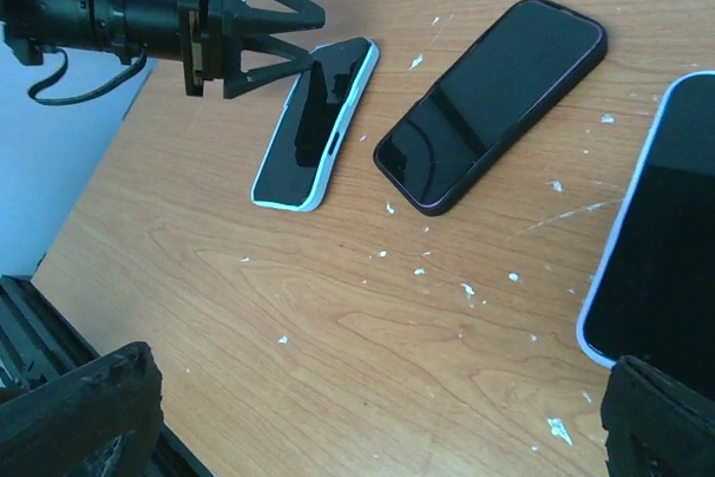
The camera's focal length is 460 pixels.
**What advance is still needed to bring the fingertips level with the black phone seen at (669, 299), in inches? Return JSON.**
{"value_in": 3.4}

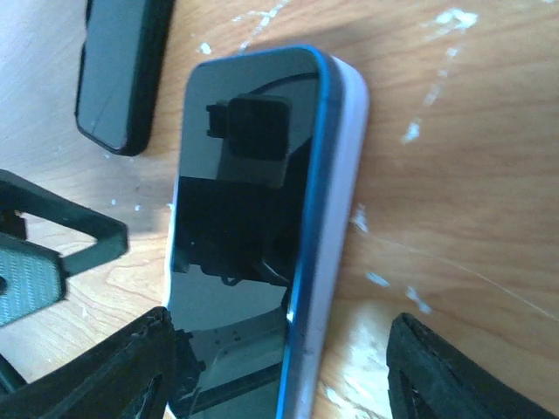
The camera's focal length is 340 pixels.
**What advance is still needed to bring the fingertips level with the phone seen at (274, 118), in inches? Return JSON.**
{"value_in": 1.2}

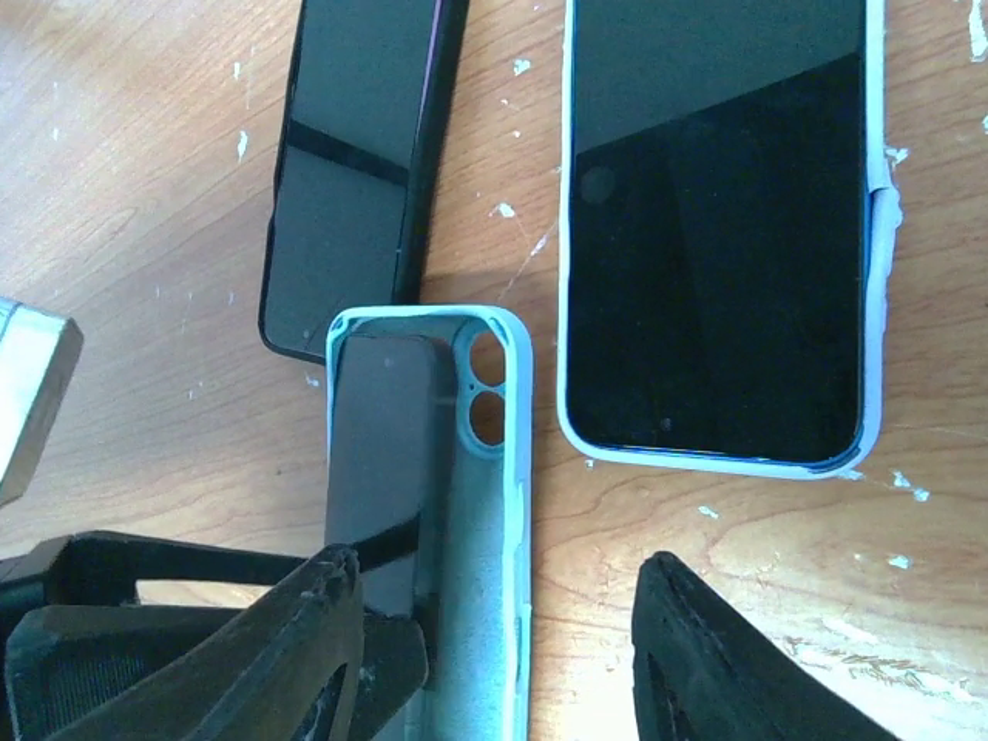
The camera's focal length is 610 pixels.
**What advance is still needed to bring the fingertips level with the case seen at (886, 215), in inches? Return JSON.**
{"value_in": 2.3}

